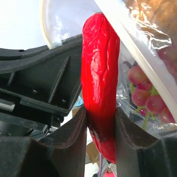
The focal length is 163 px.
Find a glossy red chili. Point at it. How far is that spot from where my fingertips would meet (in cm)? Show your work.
Where the fingertips would meet: pixel (101, 109), depth ≈ 14.9 cm
Glossy red chili: pixel (100, 64), depth ≈ 11.2 cm
Forward = object depth − fingertip depth = 11.2 − 14.9 = -3.7 cm
Right of the fingertips ≈ 0.0 cm
Down from the fingertips ≈ -3.6 cm
Straight-line distance = √(forward² + right² + down²) = √((-3.7)² + 0.0² + (-3.6)²) = 5.2 cm
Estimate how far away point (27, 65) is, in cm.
13.9
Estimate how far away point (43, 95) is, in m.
0.16
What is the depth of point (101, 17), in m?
0.11
